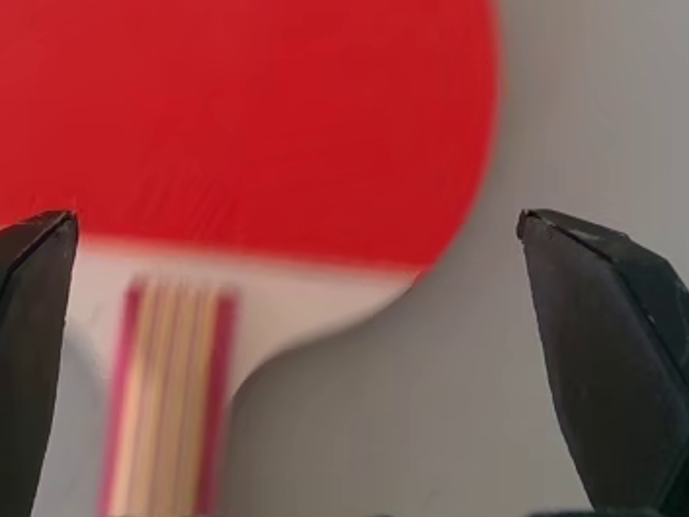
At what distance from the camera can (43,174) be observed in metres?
0.194

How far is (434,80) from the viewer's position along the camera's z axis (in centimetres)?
20.8

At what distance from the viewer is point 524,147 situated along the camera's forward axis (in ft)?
0.749

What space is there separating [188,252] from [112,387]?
3.8 centimetres

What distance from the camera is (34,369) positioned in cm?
9.8

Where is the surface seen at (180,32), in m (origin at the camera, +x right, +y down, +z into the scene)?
(-0.045, -0.062, 0.203)

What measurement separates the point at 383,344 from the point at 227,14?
9.8 centimetres

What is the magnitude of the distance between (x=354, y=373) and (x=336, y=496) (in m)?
0.030

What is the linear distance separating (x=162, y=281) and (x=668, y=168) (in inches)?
5.85

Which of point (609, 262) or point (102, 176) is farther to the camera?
point (102, 176)

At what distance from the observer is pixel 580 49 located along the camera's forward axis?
24.0cm

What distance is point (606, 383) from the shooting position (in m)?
0.102

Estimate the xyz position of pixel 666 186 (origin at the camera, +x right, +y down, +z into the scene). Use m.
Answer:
(0.091, -0.021, 0.233)

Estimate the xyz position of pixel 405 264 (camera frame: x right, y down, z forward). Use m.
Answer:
(0.015, 0.001, 0.204)

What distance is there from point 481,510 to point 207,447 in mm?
69

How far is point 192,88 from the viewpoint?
0.660ft

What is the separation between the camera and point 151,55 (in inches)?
7.93

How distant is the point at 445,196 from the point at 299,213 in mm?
39

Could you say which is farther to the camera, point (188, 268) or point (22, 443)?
point (188, 268)

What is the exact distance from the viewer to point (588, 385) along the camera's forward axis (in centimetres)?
10.7

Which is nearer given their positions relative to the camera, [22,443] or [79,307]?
[22,443]
